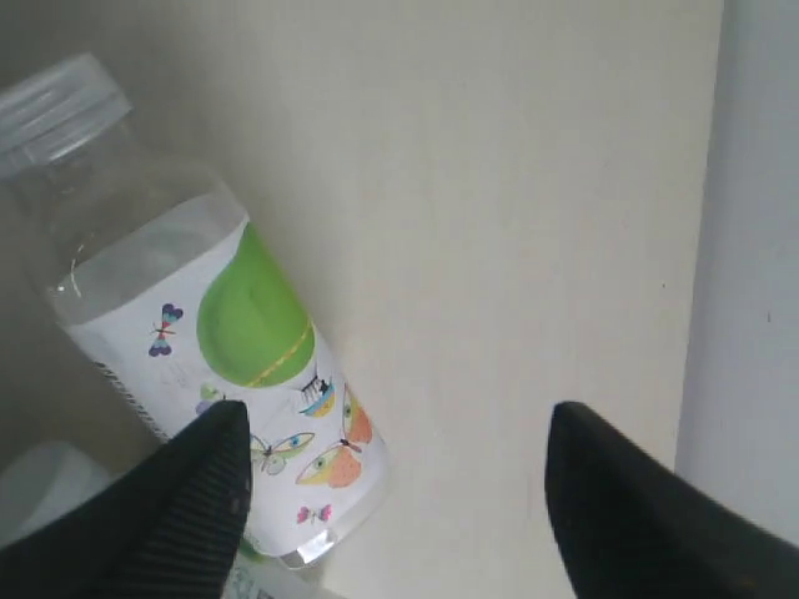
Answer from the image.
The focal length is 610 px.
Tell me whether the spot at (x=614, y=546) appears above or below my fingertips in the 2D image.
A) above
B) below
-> B) below
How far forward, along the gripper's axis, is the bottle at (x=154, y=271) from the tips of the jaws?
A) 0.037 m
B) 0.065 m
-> B) 0.065 m
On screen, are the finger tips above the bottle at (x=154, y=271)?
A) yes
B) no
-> B) no
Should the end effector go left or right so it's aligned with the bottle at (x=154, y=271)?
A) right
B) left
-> B) left
